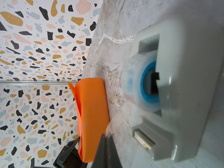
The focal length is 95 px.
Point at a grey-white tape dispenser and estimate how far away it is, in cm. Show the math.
Location: (185, 88)
Edge pixels: (150, 149), (185, 20)
Size in pixels = √((185 − 150)² + (149 − 20)²) = 134 px
Real size ≈ 9.4 cm
Distance from the camera = focal length × real size / size in pixels = 95 × 9.4 / 134 = 6.7 cm
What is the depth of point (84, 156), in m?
0.221
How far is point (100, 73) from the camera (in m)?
0.351
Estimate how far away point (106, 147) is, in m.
0.074
